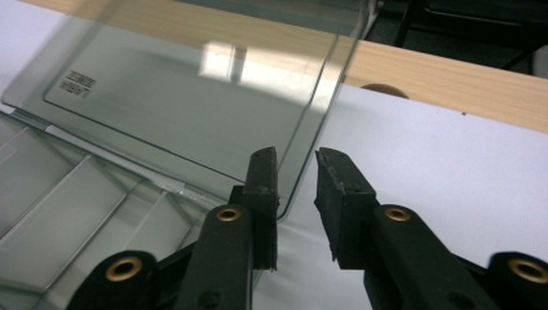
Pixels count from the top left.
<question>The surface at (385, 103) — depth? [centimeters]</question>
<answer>20.1 cm</answer>
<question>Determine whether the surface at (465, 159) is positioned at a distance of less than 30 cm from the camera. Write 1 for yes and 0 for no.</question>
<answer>1</answer>
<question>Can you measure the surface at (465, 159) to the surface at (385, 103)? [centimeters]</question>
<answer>6.2 cm</answer>
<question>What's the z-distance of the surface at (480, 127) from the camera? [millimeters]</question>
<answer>181 mm</answer>
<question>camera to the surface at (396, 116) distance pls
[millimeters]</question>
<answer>193 mm</answer>
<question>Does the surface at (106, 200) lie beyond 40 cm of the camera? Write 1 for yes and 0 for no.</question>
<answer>0</answer>
